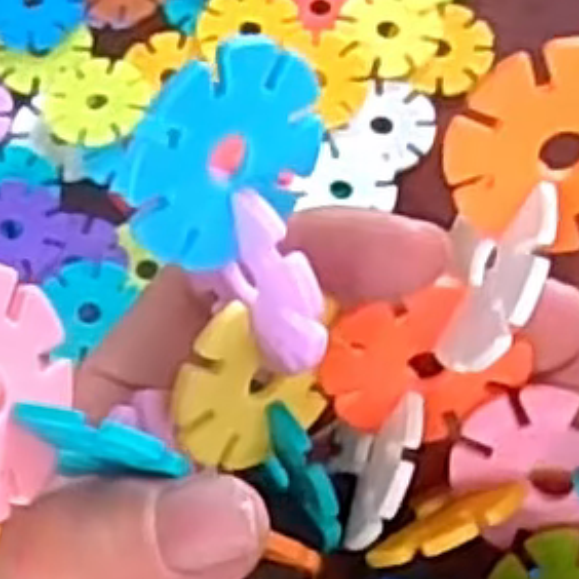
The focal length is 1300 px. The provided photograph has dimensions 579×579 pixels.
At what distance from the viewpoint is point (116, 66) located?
39.6 cm

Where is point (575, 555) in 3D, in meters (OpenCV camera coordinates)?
(0.046, 0.043, 0.209)

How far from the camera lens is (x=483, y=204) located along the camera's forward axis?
0.188 m

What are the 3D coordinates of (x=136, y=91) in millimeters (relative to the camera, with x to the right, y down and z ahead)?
(-46, -59, 390)

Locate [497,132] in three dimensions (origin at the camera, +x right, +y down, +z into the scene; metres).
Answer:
(0.029, -0.022, 0.183)

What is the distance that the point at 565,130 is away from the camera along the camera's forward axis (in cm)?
18.3

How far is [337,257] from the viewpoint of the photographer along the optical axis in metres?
0.194

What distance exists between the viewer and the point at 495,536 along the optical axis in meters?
0.217

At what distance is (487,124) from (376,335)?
0.038 metres

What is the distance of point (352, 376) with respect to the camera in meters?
0.207

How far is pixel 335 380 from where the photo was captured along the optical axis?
207mm

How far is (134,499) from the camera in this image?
168mm

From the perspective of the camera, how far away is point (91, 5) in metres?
0.404
